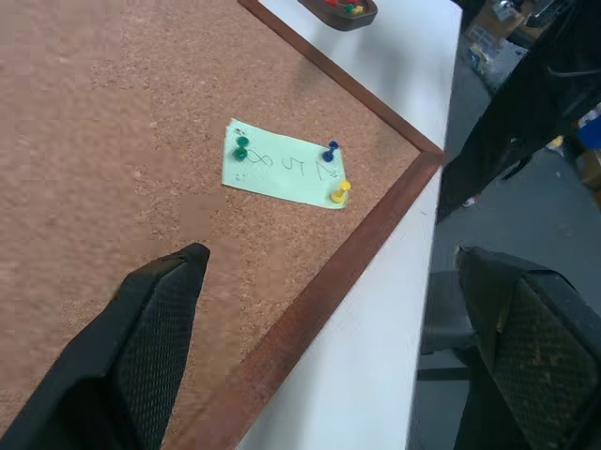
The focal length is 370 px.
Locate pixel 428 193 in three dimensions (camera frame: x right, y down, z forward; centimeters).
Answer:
(9.0, -2.4, 25.9)

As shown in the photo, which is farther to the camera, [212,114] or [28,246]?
[212,114]

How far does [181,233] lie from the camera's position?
0.167 m

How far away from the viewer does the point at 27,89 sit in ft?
0.579

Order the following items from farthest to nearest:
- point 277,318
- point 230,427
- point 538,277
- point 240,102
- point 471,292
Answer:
point 240,102
point 277,318
point 230,427
point 471,292
point 538,277

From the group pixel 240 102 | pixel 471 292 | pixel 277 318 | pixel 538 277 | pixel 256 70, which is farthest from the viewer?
pixel 256 70

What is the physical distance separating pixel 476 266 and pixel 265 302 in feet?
0.322

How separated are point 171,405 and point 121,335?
0.094 feet

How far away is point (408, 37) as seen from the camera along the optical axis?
417mm

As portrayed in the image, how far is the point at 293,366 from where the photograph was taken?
15.4 centimetres

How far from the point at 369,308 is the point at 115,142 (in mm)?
152

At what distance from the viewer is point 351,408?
163 mm

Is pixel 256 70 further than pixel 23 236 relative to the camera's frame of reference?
Yes

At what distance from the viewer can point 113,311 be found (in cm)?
6.6

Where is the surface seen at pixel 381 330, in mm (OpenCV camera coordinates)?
(42, 53, 189)

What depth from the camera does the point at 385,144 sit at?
0.874 feet

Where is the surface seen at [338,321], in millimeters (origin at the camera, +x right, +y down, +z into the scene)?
(19, 46, 183)

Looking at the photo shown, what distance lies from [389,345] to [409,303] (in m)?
0.030

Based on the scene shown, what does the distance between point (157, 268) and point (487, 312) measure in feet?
0.249

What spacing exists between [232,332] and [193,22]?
219 millimetres

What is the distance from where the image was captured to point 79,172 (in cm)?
16.4

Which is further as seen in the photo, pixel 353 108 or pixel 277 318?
pixel 353 108

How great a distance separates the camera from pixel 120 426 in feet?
0.199
